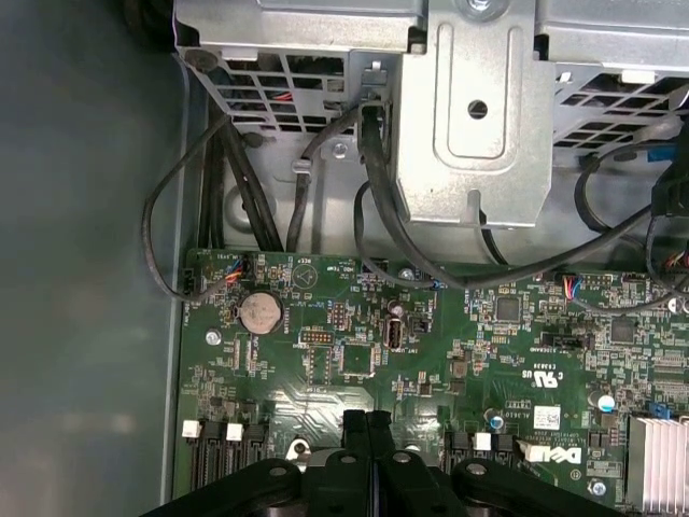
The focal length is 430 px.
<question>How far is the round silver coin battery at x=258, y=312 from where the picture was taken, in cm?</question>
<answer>20.7</answer>
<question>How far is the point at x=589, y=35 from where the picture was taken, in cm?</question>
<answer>13.5</answer>
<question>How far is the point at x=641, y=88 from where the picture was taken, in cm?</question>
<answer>15.0</answer>
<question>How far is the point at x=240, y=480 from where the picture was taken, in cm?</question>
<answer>9.9</answer>
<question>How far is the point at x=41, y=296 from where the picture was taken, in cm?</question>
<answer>11.7</answer>
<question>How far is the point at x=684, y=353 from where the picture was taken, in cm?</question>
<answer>21.1</answer>
